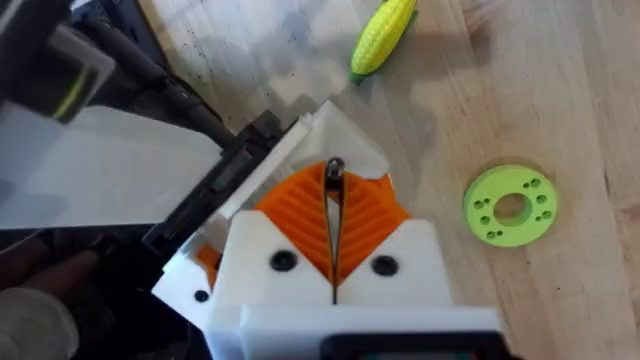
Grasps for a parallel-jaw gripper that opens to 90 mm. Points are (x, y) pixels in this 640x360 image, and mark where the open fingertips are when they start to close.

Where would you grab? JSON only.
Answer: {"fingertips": [[464, 235], [504, 203]]}

